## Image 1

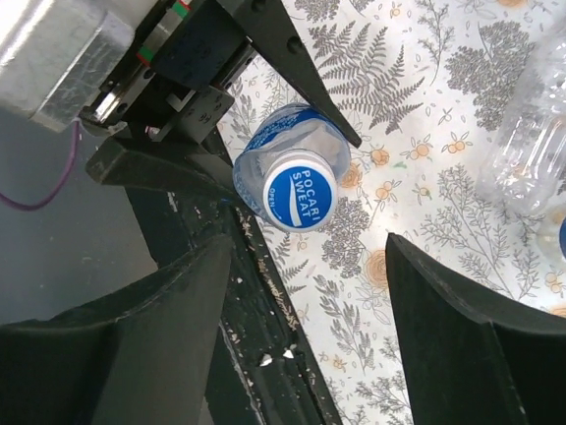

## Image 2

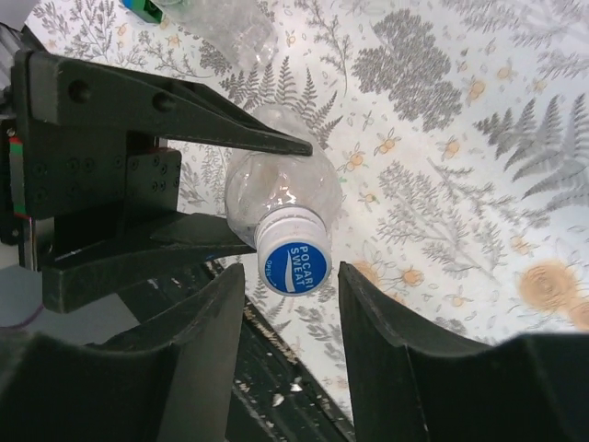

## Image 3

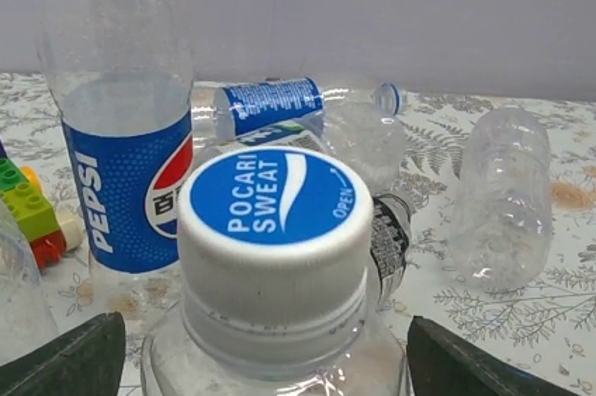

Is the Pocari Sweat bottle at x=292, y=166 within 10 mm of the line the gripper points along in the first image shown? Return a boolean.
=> False
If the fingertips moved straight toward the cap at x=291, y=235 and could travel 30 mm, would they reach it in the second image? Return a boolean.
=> True
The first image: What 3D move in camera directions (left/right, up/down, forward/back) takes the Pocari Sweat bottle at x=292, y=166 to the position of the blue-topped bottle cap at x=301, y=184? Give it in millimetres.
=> 3 mm right, 7 mm down, 1 mm forward.
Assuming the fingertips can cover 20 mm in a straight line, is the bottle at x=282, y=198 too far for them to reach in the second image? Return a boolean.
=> True
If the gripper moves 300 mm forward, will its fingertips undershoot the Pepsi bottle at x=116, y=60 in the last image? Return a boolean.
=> False
